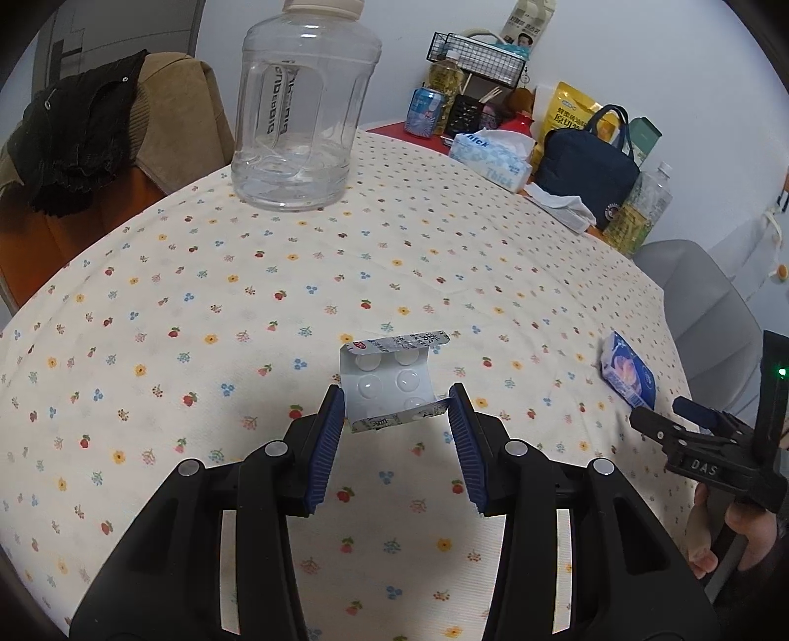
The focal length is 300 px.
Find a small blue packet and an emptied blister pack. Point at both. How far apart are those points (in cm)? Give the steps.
Small blue packet: at (623, 368), depth: about 20.7 cm
Emptied blister pack: at (384, 374), depth: about 13.6 cm
Gap across the image: about 20.5 cm
Depth gap = 20.7 - 13.6 = 7.1 cm
Distance = sqrt(gap across the image^2 + depth gap^2) = sqrt(20.5^2 + 7.1^2) = 21.7 cm
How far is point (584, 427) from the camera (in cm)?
17.9
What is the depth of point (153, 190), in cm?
30.5
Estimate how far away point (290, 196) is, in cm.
24.3
